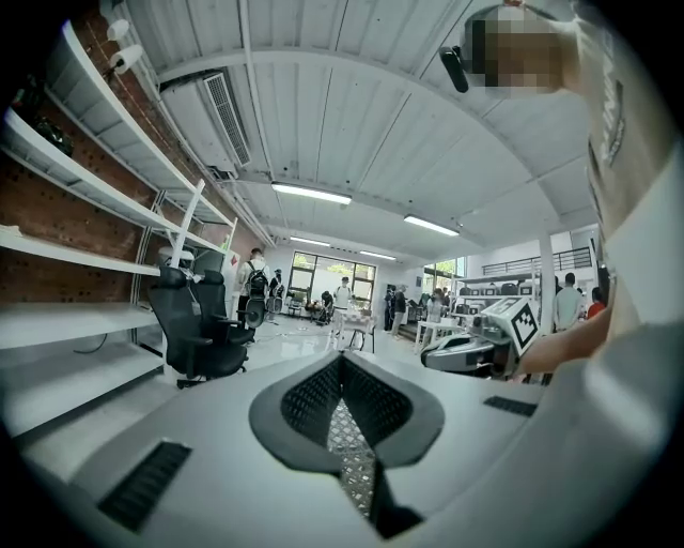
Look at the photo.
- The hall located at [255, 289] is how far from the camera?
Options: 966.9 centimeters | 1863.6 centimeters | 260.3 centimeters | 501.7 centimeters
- 260.3 centimeters
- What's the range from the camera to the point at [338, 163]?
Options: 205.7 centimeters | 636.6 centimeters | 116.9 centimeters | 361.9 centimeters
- 205.7 centimeters
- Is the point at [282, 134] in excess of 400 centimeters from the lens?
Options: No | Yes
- No
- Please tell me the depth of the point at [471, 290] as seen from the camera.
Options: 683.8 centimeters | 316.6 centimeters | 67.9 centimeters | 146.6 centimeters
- 316.6 centimeters
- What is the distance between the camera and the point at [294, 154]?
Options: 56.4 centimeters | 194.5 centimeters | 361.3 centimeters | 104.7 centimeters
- 194.5 centimeters
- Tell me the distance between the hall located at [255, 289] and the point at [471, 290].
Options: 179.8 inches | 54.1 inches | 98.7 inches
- 179.8 inches
